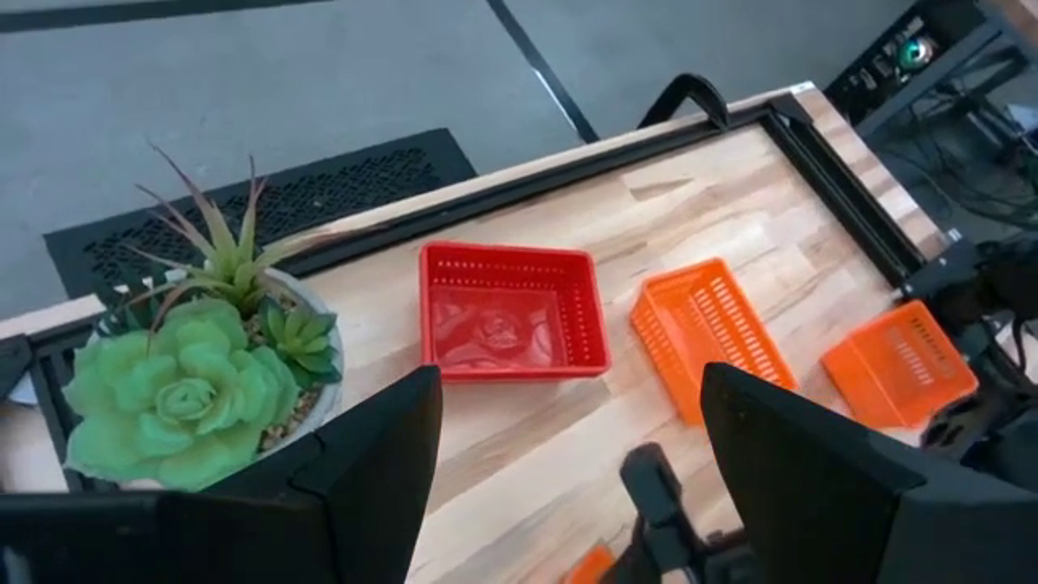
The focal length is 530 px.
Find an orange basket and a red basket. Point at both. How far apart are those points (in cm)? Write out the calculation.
Orange basket: pixel (693, 317), depth ≈ 58.1 cm
Red basket: pixel (513, 330), depth ≈ 49.1 cm
Offset in the image plane ≈ 19.7 cm
Depth offset = 58.1 - 49.1 = 9.0 cm
Distance = √(offset in the image plane² + depth offset²) = √(19.7² + 9.0²) = 21.7 cm
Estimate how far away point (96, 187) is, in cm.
125.0
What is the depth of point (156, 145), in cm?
134.1
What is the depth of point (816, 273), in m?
0.689
